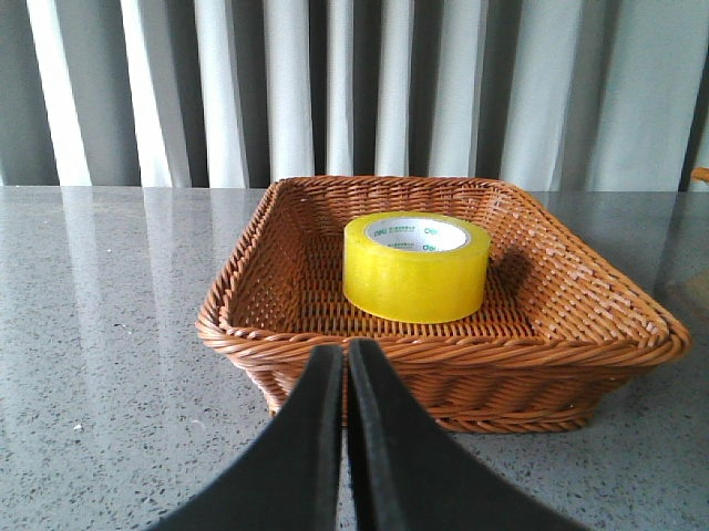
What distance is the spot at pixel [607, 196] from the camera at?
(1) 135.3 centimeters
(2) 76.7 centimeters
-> 2
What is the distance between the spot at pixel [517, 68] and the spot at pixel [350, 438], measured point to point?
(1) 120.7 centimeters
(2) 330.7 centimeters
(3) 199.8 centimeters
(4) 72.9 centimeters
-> 4
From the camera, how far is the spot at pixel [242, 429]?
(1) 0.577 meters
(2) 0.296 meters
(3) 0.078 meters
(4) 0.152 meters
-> 2
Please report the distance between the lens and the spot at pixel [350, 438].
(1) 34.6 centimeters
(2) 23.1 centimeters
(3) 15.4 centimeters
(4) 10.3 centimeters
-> 4
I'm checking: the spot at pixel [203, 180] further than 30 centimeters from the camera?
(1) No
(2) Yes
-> 2
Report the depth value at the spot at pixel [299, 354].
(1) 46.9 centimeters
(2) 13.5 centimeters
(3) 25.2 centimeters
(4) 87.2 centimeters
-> 3
